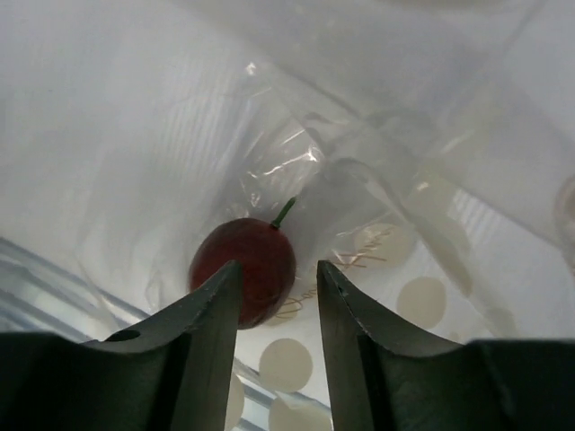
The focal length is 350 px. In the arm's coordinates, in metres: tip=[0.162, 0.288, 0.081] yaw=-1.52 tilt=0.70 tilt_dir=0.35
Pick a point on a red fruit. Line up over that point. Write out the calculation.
Red fruit: pixel (250, 241)
Where the gripper would land: (307, 228)
Offset right in the picture ≈ -0.024 m
Offset up in the picture ≈ 0.000 m
Picture right, in the arm's axes = (cos(yaw), sin(yaw)) = (cos(-1.52), sin(-1.52)) = (0.051, -0.999)
Picture up, in the arm's axes = (-sin(yaw), cos(yaw)) = (0.999, 0.051)
Move = offset right · picture right + offset up · picture up = -0.024 · (0.051, -0.999) + 0.000 · (0.999, 0.051) = (-0.001, 0.024) m
New position = tip + move = (0.162, 0.288) + (-0.001, 0.024) = (0.161, 0.312) m
Distance to move = √((-0.001)² + 0.024²) = 0.024 m
Lined up before moving (within 0.02 m)? 0.024 ≥ 0.02, so no
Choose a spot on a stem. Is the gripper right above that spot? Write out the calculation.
Stem: pixel (288, 206)
Where the gripper would land: (307, 228)
Offset right in the picture ≈ -0.011 m
Offset up in the picture ≈ 0.015 m
Picture right, in the arm's axes = (cos(yaw), sin(yaw)) = (cos(-1.52), sin(-1.52)) = (0.051, -0.999)
Picture up, in the arm's axes = (-sin(yaw), cos(yaw)) = (0.999, 0.051)
Move = offset right · picture right + offset up · picture up = -0.011 · (0.051, -0.999) + 0.015 · (0.999, 0.051) = (0.014, 0.012) m
New position = tip + move = (0.162, 0.288) + (0.014, 0.012) = (0.176, 0.300) m
Distance to move = √(0.014² + 0.012²) = 0.018 m
Lined up (within 0.02 m)? 0.018 < 0.02, so yes
